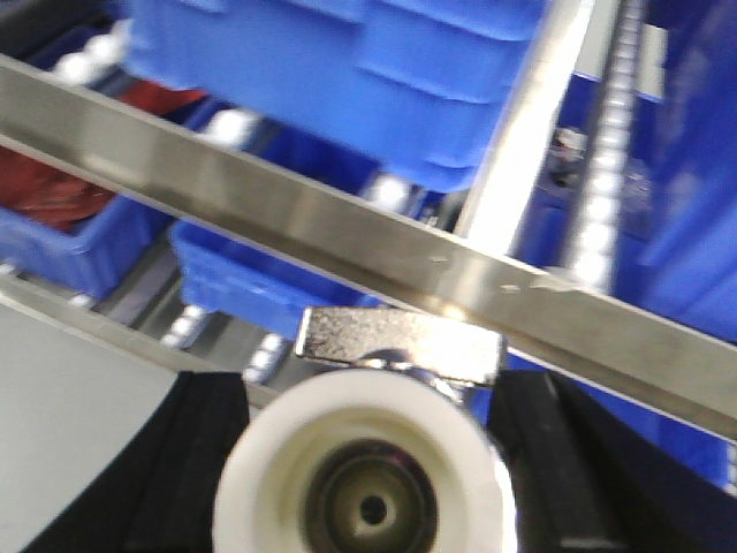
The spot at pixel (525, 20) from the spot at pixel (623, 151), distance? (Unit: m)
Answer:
0.229m
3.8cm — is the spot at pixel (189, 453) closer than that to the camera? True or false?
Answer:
false
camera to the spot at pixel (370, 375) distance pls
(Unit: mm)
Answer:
98mm
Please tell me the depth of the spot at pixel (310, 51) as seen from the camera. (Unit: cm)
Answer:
38.9cm
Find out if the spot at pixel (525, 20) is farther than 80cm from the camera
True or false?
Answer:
false
